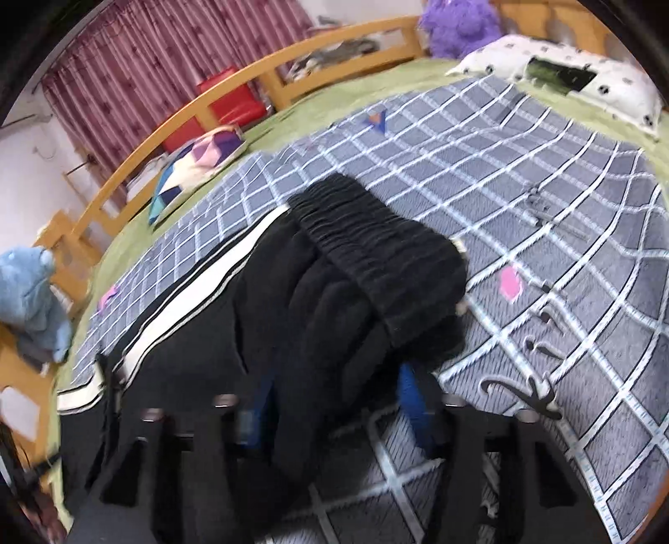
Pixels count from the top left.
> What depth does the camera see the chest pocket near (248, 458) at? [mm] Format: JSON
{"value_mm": null}
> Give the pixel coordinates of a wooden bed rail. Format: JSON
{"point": [167, 125]}
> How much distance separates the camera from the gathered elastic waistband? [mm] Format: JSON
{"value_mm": 119}
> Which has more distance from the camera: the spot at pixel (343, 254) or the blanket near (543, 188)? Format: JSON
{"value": "blanket near (543, 188)"}
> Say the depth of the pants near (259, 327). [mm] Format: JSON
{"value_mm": 145}
